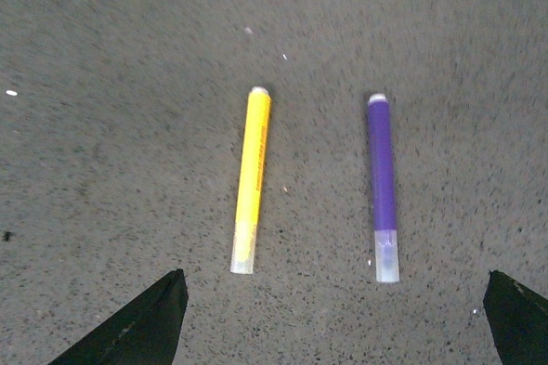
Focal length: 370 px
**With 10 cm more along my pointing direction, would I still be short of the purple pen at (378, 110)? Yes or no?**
Yes.

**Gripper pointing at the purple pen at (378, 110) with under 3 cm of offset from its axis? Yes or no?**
No.

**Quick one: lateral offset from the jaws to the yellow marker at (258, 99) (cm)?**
left: 3.5

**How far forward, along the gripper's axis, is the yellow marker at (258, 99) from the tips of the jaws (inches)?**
7.1

